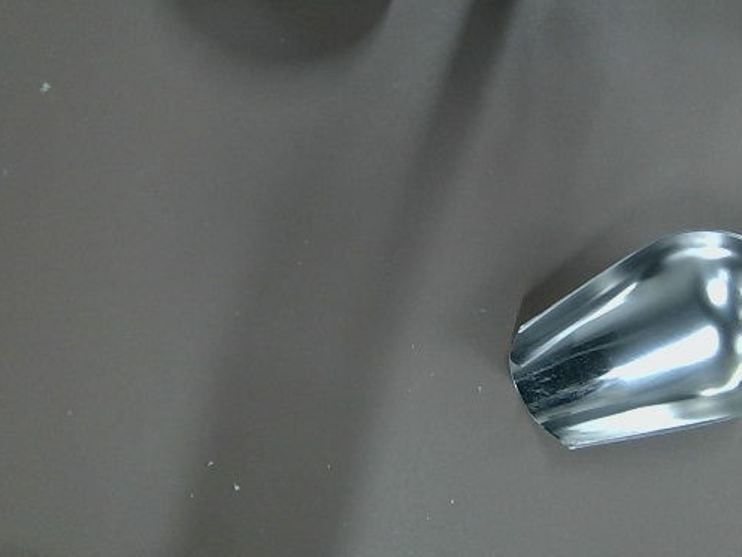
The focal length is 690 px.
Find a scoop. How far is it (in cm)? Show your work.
Location: (663, 341)
Edge pixels: (704, 231), (741, 414)
Size in pixels = sqrt((741 - 704)**2 + (414 - 231)**2) = 187 px
Actual size ~ 9.8 cm
Distance = focal length * actual size / size in pixels = 690 * 9.8 / 187 = 36.2 cm
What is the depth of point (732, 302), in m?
0.357
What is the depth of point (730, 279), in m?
0.356
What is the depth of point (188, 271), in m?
0.383
